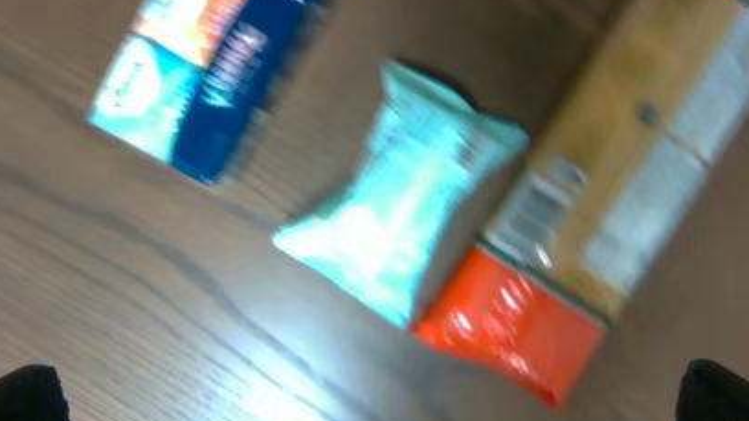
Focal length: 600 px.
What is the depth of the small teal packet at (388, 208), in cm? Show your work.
Real span: about 12.3 cm
Edges: (338, 285), (461, 98)
Span in pixels = sqrt((461 - 338)^2 + (285 - 98)^2) = 224 px
Depth = focal length * real span / span in pixels = 600 * 12.3 / 224 = 32.9 cm
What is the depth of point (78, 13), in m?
0.364
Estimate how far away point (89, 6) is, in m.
0.363
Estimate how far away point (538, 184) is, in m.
0.321
